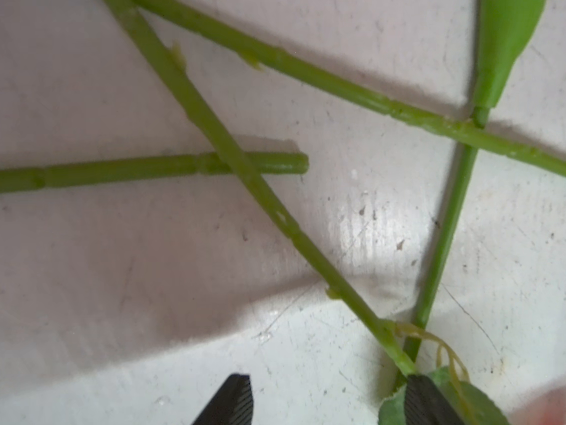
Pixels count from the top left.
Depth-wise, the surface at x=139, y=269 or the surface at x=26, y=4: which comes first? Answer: surface at x=26, y=4
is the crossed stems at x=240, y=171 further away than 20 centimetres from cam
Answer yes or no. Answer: no
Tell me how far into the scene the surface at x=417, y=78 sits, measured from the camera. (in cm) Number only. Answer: 9.4
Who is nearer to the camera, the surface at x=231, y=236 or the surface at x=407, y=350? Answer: surface at x=231, y=236
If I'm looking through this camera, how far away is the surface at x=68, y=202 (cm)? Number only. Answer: 9.1
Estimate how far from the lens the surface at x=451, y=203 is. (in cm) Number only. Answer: 10.9
